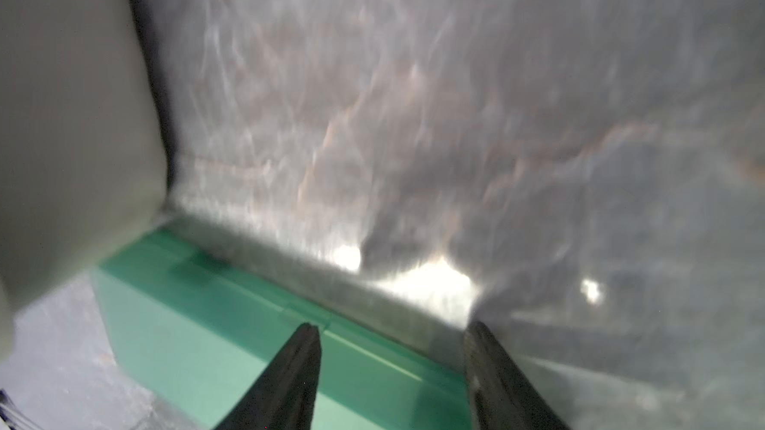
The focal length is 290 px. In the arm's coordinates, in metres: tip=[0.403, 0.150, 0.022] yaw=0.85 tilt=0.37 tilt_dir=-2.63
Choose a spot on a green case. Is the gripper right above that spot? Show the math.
Green case: pixel (199, 323)
Going straight down, the gripper lands at: (398, 322)
Gap right in the picture ≈ -0.069 m
Gap up in the picture ≈ -0.003 m
Picture right, in the arm's axes = (cos(yaw), sin(yaw)) = (cos(0.85), sin(0.85)) = (0.660, 0.751)
Picture up, in the arm's axes = (-sin(yaw), cos(yaw)) = (-0.751, 0.660)
Move = gap right × picture right + gap up × picture up = -0.069 × (0.660, 0.751) + (-0.003) × (-0.751, 0.660) = (-0.043, -0.054) m
New position = tip + move = (0.403, 0.150) + (-0.043, -0.054) = (0.360, 0.096) m
Distance to move = √((-0.043)² + (-0.054)²) = 0.069 m
Lined up (within 0.02 m)? 0.069 ≥ 0.02, so no
